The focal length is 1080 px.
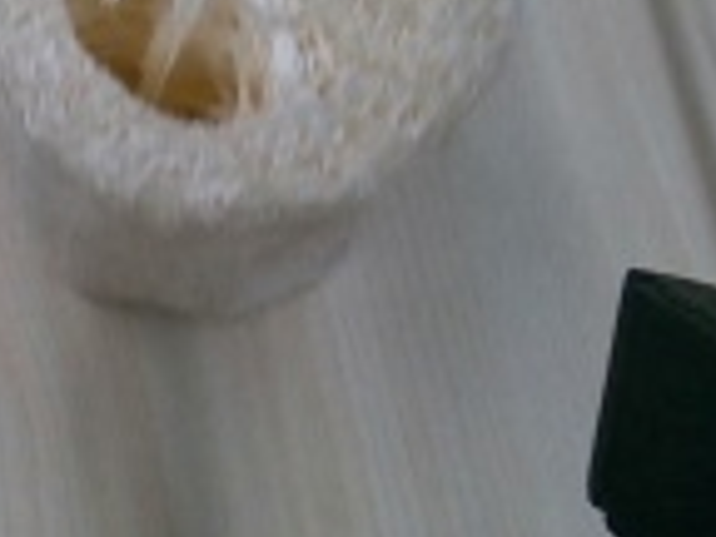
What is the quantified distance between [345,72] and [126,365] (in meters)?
0.082

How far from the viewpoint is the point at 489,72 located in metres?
0.123

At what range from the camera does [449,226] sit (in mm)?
193

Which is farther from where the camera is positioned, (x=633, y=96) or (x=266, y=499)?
(x=633, y=96)

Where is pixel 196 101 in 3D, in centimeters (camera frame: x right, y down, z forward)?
(-1.8, -1.8, 11.8)

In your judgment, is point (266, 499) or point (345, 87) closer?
point (345, 87)

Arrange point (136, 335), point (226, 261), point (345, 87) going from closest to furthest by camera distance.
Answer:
point (345, 87) → point (226, 261) → point (136, 335)

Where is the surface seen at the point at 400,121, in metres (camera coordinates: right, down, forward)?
(0.004, -0.015, 0.116)

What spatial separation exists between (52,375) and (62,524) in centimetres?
2.4

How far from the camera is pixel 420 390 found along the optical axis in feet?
0.617

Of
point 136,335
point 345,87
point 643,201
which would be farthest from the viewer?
point 643,201

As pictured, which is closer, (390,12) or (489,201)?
(390,12)

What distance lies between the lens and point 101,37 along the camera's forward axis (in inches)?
4.48

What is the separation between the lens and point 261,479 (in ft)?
0.592

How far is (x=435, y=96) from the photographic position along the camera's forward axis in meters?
0.118

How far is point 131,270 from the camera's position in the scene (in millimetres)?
160

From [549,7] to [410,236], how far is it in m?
0.048

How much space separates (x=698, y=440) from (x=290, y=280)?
0.294 feet

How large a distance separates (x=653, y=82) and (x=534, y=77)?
0.020m

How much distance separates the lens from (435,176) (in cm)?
19.4

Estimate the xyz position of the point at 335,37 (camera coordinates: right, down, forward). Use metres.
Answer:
(-0.003, -0.024, 0.115)

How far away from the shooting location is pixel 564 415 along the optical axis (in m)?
0.193

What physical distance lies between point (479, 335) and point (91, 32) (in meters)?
0.099
